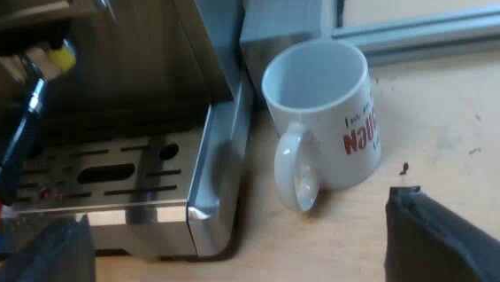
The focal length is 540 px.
### After a left-right mirror of this image, would the part of the espresso machine at <98, 4> sit in the right or left half?
Right.

### If each half of the frame held a separate inventory, which half's inventory, left or right, would contain the espresso machine at <98, 4>?
Left.

